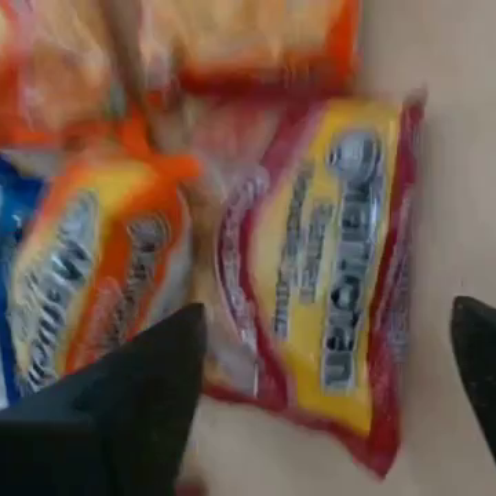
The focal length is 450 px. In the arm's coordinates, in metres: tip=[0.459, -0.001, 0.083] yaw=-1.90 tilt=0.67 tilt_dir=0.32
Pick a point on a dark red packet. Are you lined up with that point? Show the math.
Dark red packet: pixel (320, 269)
Going straight down, the gripper lands at: (381, 325)
Gap right in the image: about -0.018 m
Gap up in the image: about 0.019 m
Image right, in the arm's axes = (cos(yaw), sin(yaw)) = (cos(-1.90), sin(-1.90)) = (-0.323, -0.946)
Image up, in the arm's axes = (-sin(yaw), cos(yaw)) = (0.946, -0.323)
Move = gap right * image right + gap up * image up = -0.018 * (-0.323, -0.946) + 0.019 * (0.946, -0.323) = (0.024, 0.011) m
Target = tip + move = (0.459, -0.001) + (0.024, 0.011) = (0.483, 0.010) m
Distance to move = sqrt(0.024^2 + 0.011^2) = 0.026 m
Lined up (within 0.02 m)? 0.026 >= 0.02, so no
